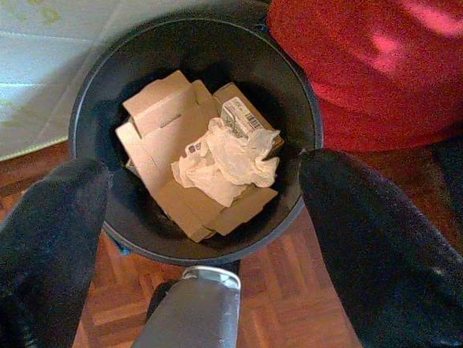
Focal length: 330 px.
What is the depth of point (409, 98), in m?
0.35
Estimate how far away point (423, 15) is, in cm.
23.2
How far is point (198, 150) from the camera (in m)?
0.46
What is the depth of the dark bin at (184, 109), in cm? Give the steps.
Real size ≈ 28.6 cm
Opposite edges: (146, 23), (249, 252)
Size in pixels = sqrt((249 - 146)^2 + (252 - 23)^2) = 251 px
Depth = focal length * real size / size in pixels = 330 * 28.6 / 251 = 37.6 cm
